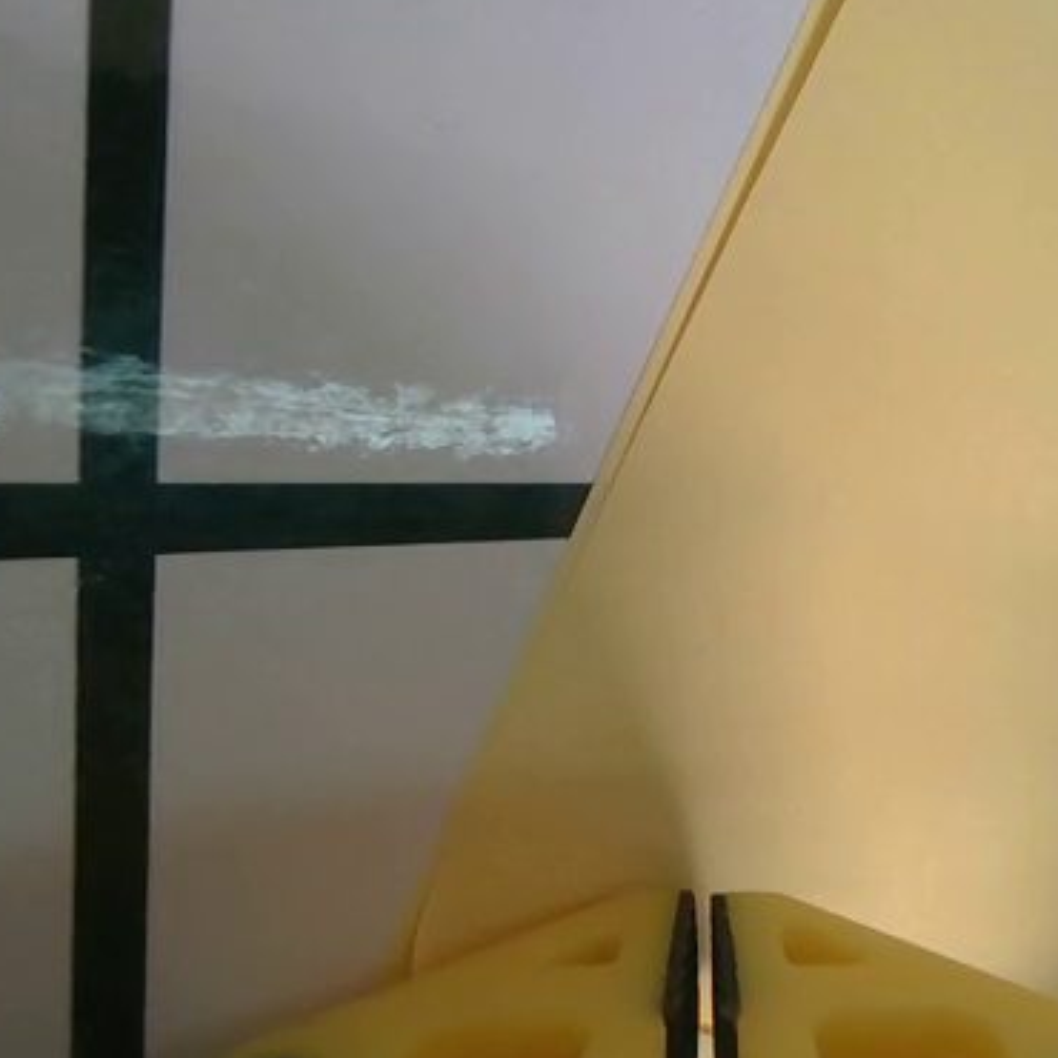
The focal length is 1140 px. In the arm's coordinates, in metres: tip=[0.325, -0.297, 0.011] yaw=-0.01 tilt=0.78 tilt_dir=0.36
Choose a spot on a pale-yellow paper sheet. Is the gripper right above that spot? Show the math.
Pale-yellow paper sheet: pixel (879, 621)
Going straight down, the gripper lands at: (677, 926)
Gap right in the picture ~ 0.024 m
Gap up in the picture ~ 0.022 m
Picture right, in the arm's axes = (cos(yaw), sin(yaw)) = (cos(-0.01), sin(-0.01)) = (1.000, -0.010)
Picture up, in the arm's axes = (-sin(yaw), cos(yaw)) = (0.010, 1.000)
Move = gap right * picture right + gap up * picture up = 0.024 * (1.000, -0.010) + 0.022 * (0.010, 1.000) = (0.024, 0.022) m
New position = tip + move = (0.325, -0.297) + (0.024, 0.022) = (0.349, -0.275) m
Length of the move = sqrt(0.024**2 + 0.022**2) = 0.033 m
Lined up (within 0.02 m)? 0.033 >= 0.02, so no
